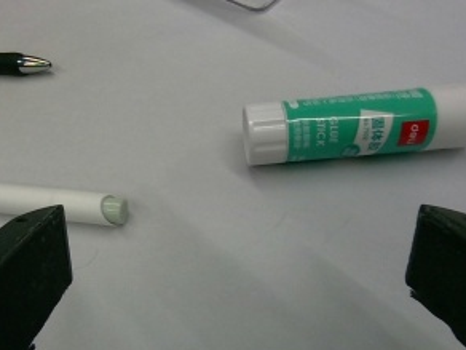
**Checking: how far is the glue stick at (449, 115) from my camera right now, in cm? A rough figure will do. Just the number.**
13

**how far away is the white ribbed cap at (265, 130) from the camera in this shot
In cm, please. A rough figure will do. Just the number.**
13

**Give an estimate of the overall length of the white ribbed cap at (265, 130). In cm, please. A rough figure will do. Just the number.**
2

